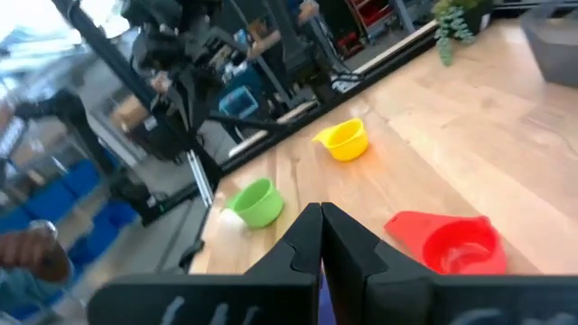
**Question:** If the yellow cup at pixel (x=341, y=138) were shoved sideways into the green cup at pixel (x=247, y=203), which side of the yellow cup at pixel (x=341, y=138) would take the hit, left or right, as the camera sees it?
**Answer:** Left

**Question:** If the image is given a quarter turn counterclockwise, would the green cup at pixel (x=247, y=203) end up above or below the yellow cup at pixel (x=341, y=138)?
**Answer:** Below

